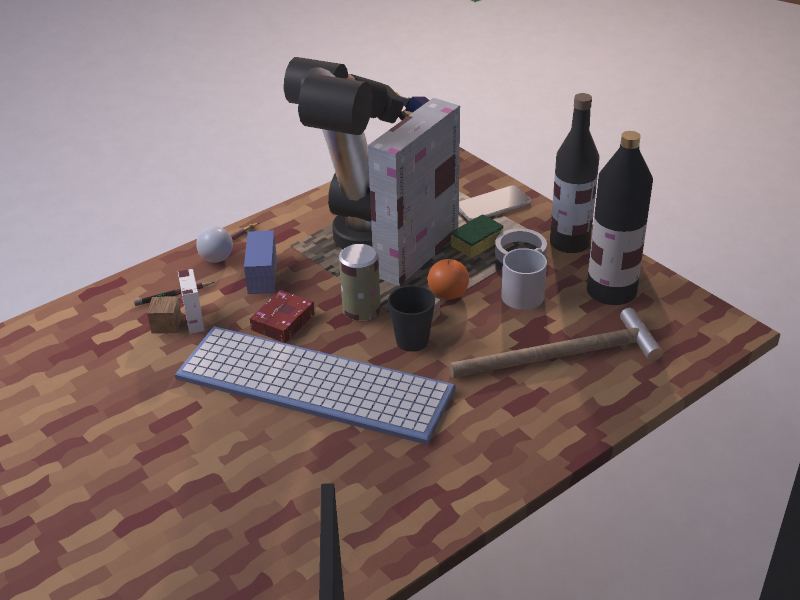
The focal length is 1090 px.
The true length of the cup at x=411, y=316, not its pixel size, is 0.4 feet.
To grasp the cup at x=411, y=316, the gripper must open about 0.2 feet.
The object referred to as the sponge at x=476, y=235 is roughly 0.3 feet long.
